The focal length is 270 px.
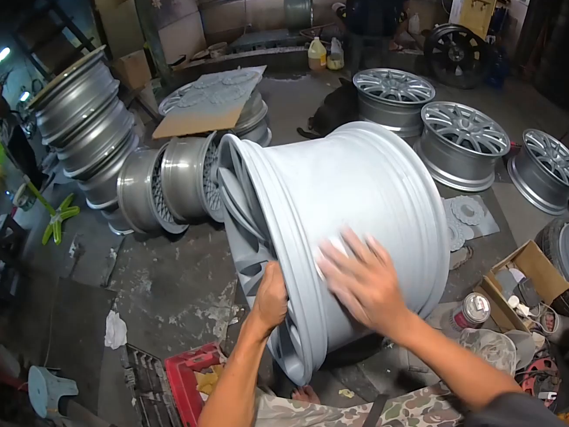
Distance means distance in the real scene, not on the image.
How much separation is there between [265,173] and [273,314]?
0.193 metres

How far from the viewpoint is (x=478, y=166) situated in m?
1.091

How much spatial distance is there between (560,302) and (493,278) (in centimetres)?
41.9

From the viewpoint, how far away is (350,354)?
0.721 metres

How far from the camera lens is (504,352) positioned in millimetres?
327

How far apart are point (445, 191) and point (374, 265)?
3.206ft

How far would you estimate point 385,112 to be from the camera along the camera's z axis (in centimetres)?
133.5

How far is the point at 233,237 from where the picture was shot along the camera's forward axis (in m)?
0.779

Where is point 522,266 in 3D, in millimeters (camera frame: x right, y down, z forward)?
(970, 201, 760)

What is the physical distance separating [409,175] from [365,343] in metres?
0.557

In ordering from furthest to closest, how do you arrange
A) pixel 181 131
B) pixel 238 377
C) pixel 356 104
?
pixel 356 104 → pixel 181 131 → pixel 238 377

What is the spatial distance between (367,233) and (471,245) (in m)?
0.844

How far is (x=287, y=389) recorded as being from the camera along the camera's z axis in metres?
0.639

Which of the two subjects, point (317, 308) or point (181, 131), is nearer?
point (317, 308)

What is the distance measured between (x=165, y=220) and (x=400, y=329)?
102.8 cm

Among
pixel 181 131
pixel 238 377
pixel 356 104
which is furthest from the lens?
pixel 356 104

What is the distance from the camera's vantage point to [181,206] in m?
1.042

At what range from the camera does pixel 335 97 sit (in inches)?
64.44

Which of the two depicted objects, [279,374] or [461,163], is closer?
[279,374]

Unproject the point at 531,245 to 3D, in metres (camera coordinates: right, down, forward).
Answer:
(0.947, 0.099, 0.701)

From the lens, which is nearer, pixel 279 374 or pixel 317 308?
pixel 317 308

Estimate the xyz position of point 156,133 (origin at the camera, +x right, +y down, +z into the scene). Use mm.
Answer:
(-555, -345, 1017)

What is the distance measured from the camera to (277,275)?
335 mm
